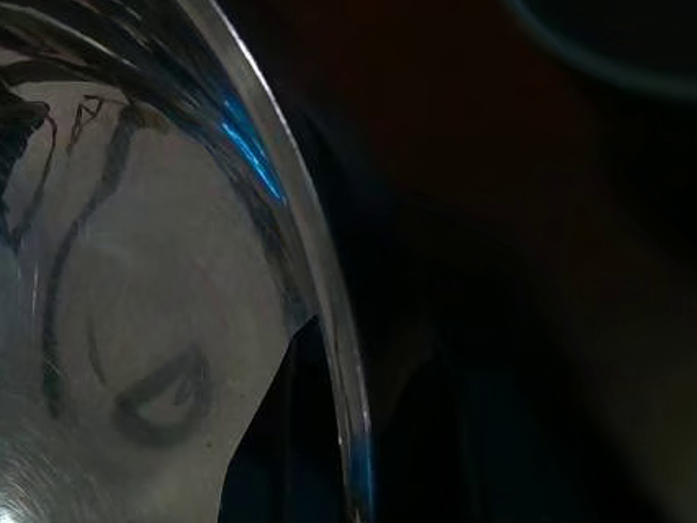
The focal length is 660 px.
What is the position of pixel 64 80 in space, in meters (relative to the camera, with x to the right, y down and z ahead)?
(-0.058, -0.037, 0.130)

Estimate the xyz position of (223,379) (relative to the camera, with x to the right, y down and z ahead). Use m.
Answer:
(-0.023, 0.022, 0.120)

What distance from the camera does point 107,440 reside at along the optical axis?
5.21 inches

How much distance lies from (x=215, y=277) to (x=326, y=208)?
5.2cm

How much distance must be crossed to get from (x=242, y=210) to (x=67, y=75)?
50mm

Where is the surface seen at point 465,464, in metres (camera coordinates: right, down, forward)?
(0.012, 0.021, 0.070)

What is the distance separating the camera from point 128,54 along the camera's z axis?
11.6 centimetres

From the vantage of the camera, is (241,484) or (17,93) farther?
(17,93)

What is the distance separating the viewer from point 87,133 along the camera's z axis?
0.423 feet

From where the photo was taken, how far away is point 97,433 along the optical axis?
0.133m

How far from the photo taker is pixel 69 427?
5.39 inches

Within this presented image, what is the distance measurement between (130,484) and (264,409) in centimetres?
7.2

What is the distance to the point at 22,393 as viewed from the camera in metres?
0.144

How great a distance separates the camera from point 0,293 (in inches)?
5.73

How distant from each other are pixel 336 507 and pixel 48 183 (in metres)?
0.099

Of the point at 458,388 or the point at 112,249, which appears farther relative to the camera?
the point at 112,249

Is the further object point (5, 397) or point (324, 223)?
point (5, 397)

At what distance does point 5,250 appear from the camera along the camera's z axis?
0.472ft

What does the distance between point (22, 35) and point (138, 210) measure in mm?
44

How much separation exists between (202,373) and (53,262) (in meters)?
0.044

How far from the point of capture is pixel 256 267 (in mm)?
115
